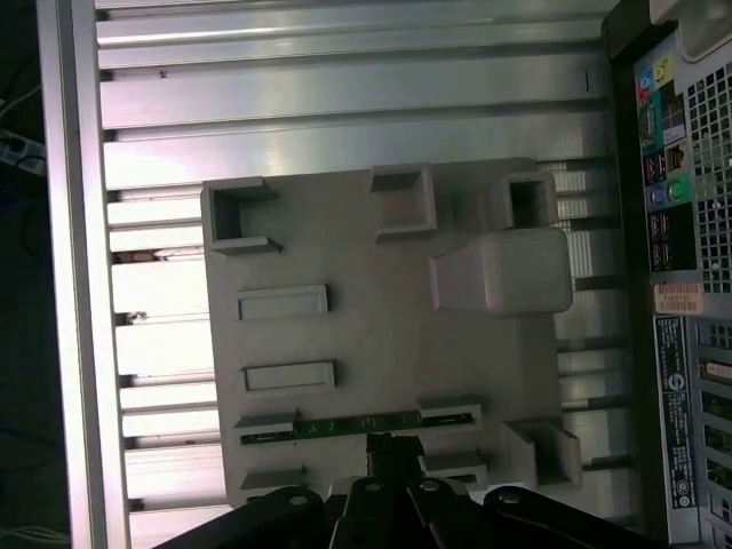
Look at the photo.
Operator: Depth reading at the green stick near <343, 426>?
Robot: 277 mm
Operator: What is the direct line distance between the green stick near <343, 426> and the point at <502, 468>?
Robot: 105 mm
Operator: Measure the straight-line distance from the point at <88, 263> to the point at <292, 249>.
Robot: 132 mm
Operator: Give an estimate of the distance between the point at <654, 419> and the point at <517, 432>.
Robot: 91 mm
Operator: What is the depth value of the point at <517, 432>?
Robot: 269 mm
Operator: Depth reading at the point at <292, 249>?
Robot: 285 mm
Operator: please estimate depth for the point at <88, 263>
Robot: 289 mm
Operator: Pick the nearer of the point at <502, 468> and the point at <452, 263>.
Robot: the point at <452, 263>
